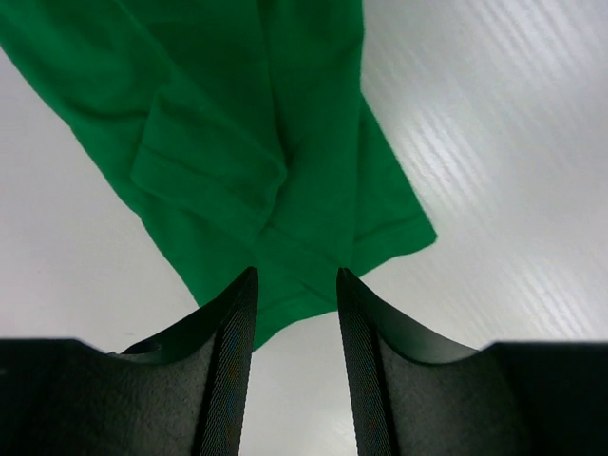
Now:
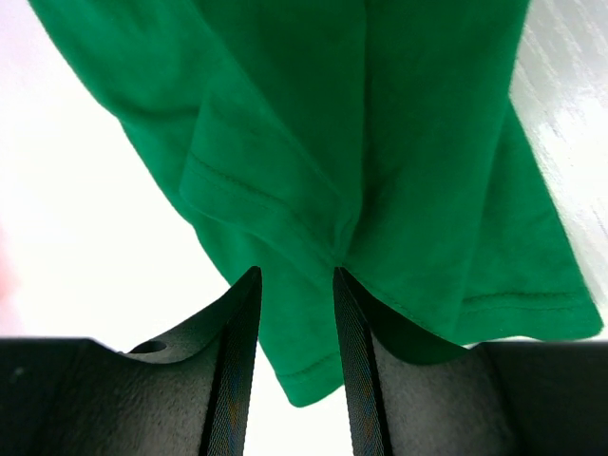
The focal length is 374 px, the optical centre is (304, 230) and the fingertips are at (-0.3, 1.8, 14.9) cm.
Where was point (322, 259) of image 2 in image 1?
[254, 220]
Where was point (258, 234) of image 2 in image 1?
[198, 210]
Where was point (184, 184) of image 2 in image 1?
[136, 170]
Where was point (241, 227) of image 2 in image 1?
[184, 203]
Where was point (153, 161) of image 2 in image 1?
[103, 155]
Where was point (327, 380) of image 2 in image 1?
[262, 329]
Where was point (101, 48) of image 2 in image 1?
[60, 64]
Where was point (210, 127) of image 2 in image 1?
[160, 122]
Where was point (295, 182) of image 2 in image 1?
[229, 163]
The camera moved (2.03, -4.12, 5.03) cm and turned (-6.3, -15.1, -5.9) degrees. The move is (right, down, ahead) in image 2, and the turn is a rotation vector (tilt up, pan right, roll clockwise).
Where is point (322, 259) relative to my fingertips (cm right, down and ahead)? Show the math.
Match in image 1: (254, 220)
Lens distortion: small
Without the rotation = (254, 220) rotated by (6.3, 15.1, 5.9) degrees = (357, 178)
Shift in y = 178 - 259 = -81 px
Pixels from centre = 178 - 230 = -52 px
Depth = (focal length * move down - pixels from centre * move ahead) / shift = (374 * (-4.12) - (-52) * 5.03) / (-81) = (-1540.88 - (-261.56)) / (-81) = -1279.32 / (-81) = 15.8 cm
Right of the camera = (x - centre x) * depth / focal length = (322 - 304) * 15.8 / 374 = 0.8 cm
Down from the camera = (y - centre y) * depth / focal length = (259 - 230) * 15.8 / 374 = 1.2 cm
Offset = (right, down, depth) - fingertips = (0.8, 1.2, 15.8) - (-0.3, 1.8, 14.9) = (1.1, -0.6, 0.9) cm
Would the fingertips close on that exact spot? maybe
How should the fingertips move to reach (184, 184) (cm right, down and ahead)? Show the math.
Match in image 1: (136, 170)
Lens distortion: small
Without the rotation = (136, 170) rotated by (6.3, 15.1, 5.9) degrees = (250, 122)
Shift in x = 250 - 184 = 66 px
Pixels from centre = 250 - 304 = -54 px
Depth = (focal length * move right - pixels from centre * move ahead) / shift = (374 * 2.03 - (-54) * 5.03) / 66 = (759.22 - (-271.62)) / 66 = 1030.84 / 66 = 15.6 cm
Right of the camera = (x - centre x) * depth / focal length = (184 - 304) * 15.6 / 374 = -5.0 cm
Down from the camera = (y - centre y) * depth / focal length = (184 - 230) * 15.6 / 374 = -1.9 cm
Offset = (right, down, depth) - fingertips = (-5.0, -1.9, 15.6) - (-0.3, 1.8, 14.9) = (-4.7, -3.7, 0.7) cm
Would the fingertips close on that exact spot? no
